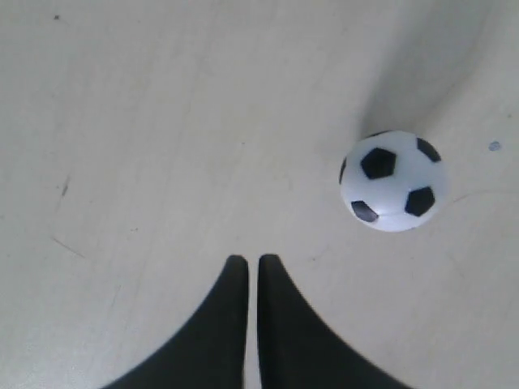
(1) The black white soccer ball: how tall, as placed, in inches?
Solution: about 1.3 in
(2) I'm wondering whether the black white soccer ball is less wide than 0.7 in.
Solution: no
